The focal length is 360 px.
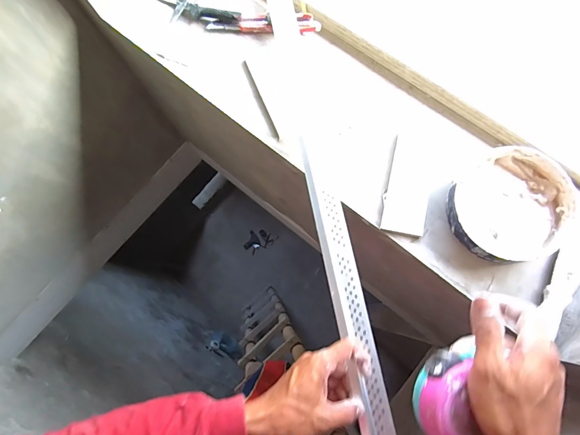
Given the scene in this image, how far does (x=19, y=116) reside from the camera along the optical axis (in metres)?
0.694

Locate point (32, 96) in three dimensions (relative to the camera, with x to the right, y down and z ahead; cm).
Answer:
(-48.3, -22.6, 68.7)

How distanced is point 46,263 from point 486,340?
3.767 ft

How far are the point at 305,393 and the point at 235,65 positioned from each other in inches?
19.35

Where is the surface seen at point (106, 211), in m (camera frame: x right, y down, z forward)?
(-0.557, -0.016, 1.091)

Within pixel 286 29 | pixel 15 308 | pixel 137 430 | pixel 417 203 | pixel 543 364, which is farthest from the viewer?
pixel 15 308

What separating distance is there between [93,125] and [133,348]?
4.688 ft

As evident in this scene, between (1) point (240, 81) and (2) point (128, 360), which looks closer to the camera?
(1) point (240, 81)

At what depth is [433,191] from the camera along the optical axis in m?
0.498

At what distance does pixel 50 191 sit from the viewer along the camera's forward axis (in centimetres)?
87.5

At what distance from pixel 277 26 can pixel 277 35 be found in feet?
0.042

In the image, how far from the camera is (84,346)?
1555 mm

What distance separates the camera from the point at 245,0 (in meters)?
0.629

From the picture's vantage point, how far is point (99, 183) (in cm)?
99.2

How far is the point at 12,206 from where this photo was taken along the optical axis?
0.814 metres

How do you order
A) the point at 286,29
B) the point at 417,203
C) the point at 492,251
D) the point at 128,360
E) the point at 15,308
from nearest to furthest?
the point at 492,251 → the point at 417,203 → the point at 286,29 → the point at 15,308 → the point at 128,360

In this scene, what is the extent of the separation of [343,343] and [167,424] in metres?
0.192

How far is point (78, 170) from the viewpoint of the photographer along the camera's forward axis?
912 millimetres

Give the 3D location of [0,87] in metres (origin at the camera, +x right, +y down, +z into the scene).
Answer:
(-0.501, -0.223, 0.638)

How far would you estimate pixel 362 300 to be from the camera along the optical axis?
0.425 meters

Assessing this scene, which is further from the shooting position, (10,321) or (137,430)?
(10,321)

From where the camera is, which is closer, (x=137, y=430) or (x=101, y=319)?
(x=137, y=430)

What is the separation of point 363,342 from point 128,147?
2.782ft
